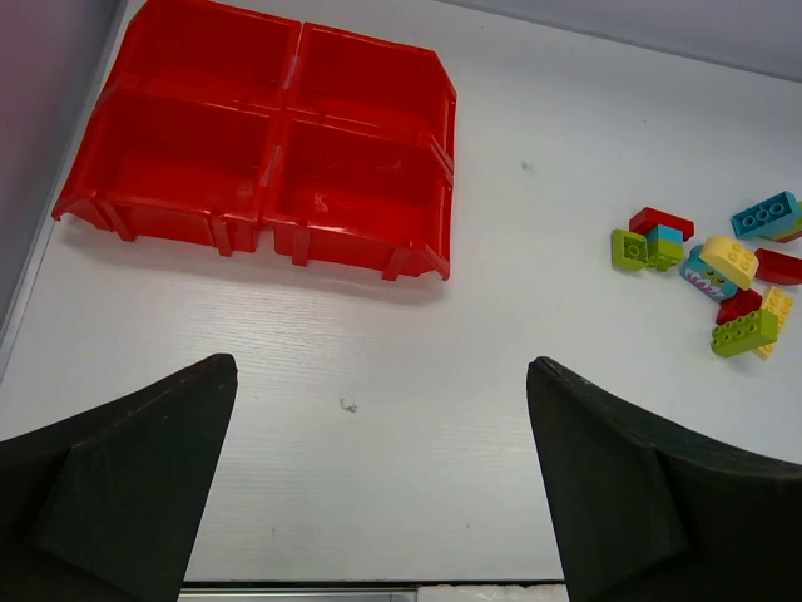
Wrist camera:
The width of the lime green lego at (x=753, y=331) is 0.035 m.
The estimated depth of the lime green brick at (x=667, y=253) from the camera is 0.539 m.
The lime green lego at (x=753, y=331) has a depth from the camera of 0.493 m.
